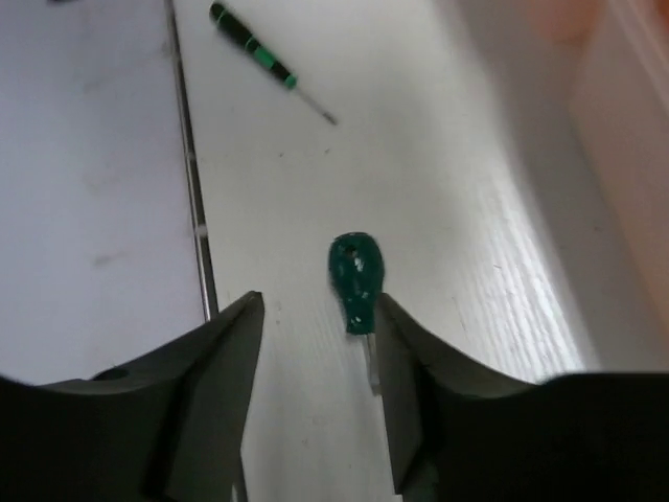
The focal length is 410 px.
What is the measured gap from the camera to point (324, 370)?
0.260m

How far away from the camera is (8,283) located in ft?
1.091

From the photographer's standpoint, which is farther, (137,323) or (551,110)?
(137,323)

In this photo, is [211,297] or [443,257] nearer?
[443,257]

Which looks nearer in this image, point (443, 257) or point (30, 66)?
point (443, 257)

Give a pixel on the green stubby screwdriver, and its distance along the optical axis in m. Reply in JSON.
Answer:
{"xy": [355, 274], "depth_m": 0.237}

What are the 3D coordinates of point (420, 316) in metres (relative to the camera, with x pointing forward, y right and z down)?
(0.253, 0.053, 0.036)

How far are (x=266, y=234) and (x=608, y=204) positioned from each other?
0.217 metres

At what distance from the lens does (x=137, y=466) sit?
0.061 meters

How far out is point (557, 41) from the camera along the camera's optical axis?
0.882ft

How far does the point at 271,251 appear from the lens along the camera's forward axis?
28.6cm

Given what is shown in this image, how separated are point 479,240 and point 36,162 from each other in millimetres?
371

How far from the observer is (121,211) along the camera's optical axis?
12.61 inches

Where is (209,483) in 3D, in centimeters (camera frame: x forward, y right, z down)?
(8.8, -2.7, 4.9)

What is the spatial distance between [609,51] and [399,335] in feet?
0.553

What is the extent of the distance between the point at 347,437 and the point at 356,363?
4.4 cm

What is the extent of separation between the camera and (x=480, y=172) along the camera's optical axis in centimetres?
26.3

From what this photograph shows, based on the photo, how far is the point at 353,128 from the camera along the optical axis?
29.1 centimetres
